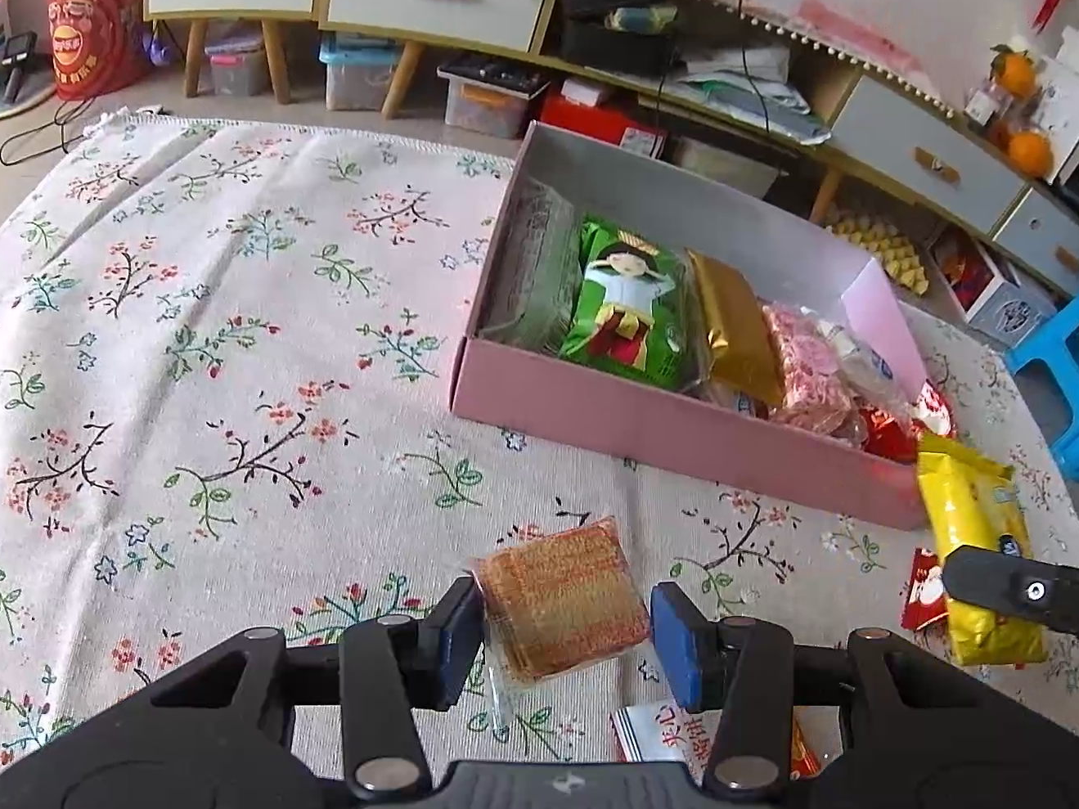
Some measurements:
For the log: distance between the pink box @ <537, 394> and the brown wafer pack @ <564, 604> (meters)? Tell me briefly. The distance of the pink box @ <537, 394> from the brown wafer pack @ <564, 604> is about 0.105 metres.
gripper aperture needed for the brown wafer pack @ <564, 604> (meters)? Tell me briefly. The true width of the brown wafer pack @ <564, 604> is 0.037 metres.
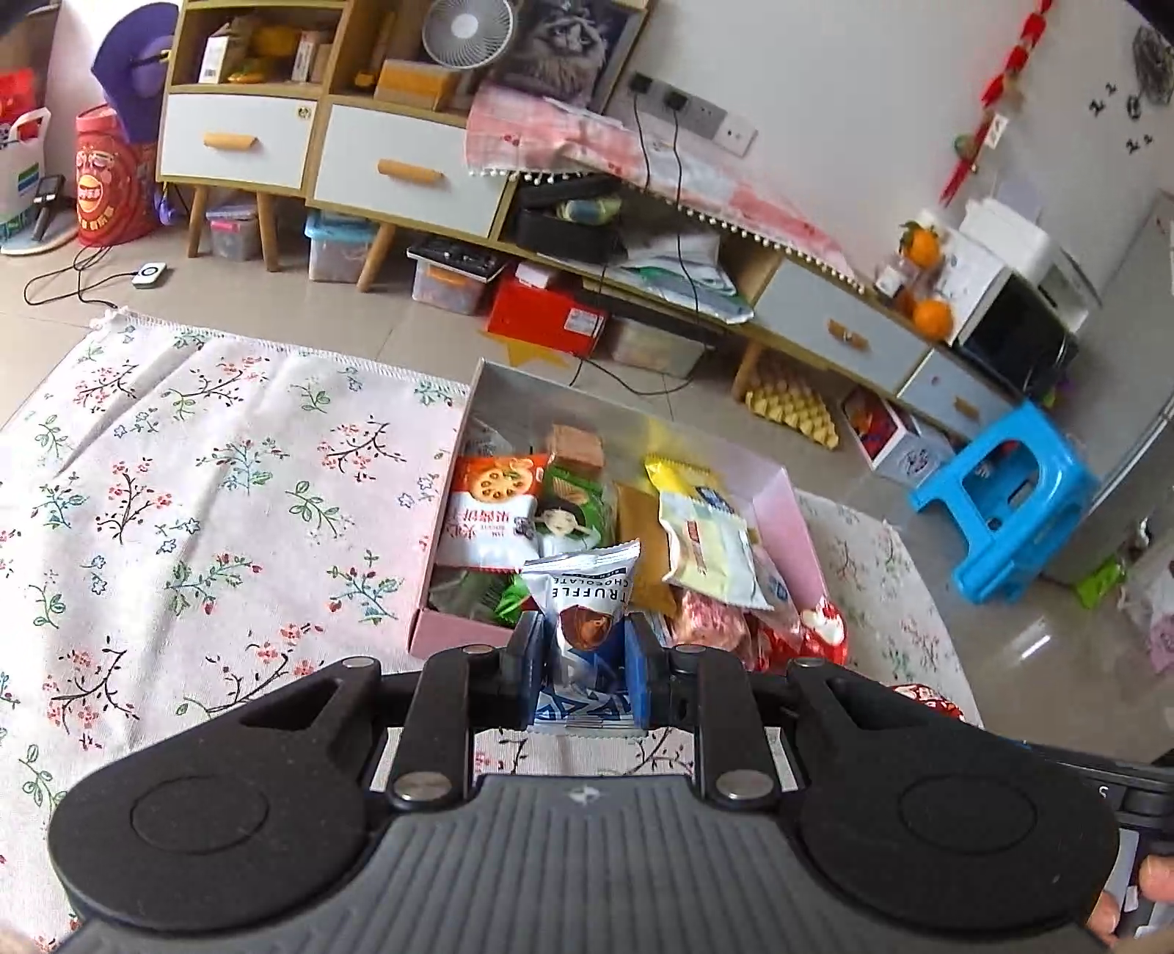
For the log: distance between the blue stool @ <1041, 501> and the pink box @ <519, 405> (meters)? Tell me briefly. The distance of the blue stool @ <1041, 501> from the pink box @ <519, 405> is about 1.275 metres.
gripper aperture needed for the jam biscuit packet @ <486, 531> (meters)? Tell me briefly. The true width of the jam biscuit packet @ <486, 531> is 0.044 metres.
